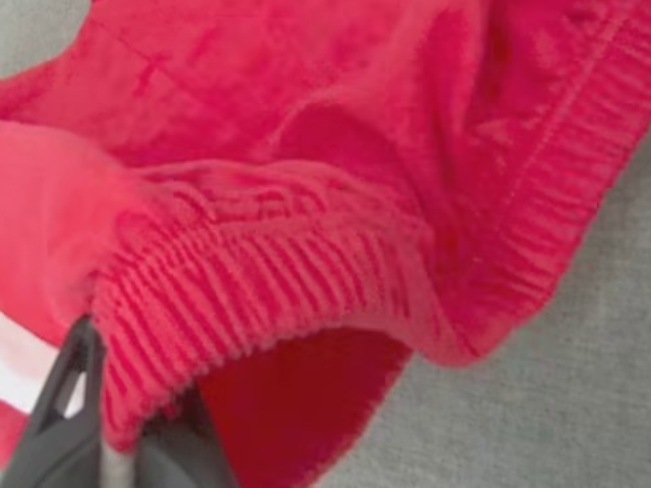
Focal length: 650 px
I want to know how far the point at <428, 374> is from the camera. Measure in cm. -> 17.9
How far from the camera would you say the point at <159, 417> is in cm? -> 7.6
What is the distance between the camera and the point at <508, 413> in cm? -> 16.9
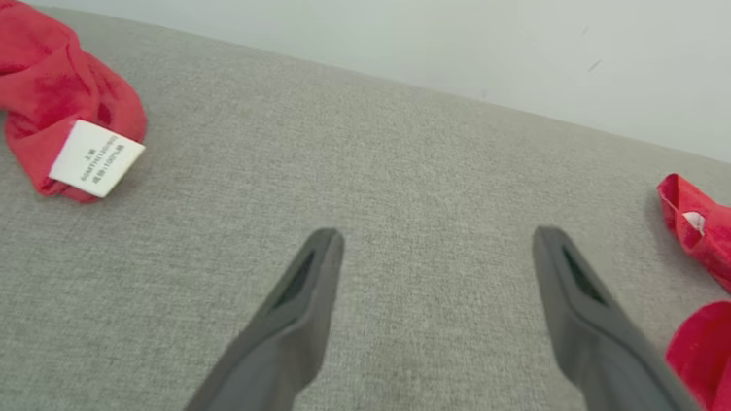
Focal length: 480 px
I want to know how far the point at <8, 88> is from the camera. Measure in cm. -> 19.8
How far from the camera would you say the point at <281, 48> is in cm? -> 56.2
What is the distance between the camera and the point at <610, 169> in cm? -> 31.6
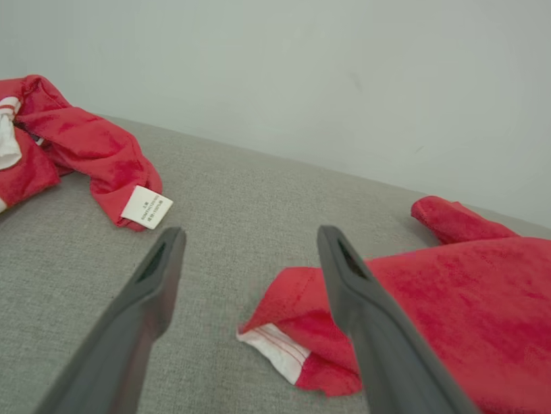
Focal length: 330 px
I want to know how far the point at <520, 43> is from the camera. Measure in cm. -> 52.9
How far from the camera would you say the point at <364, 345> is in cm? -> 7.5
What is the distance between the camera and the point at <245, 170> in cm? -> 34.1
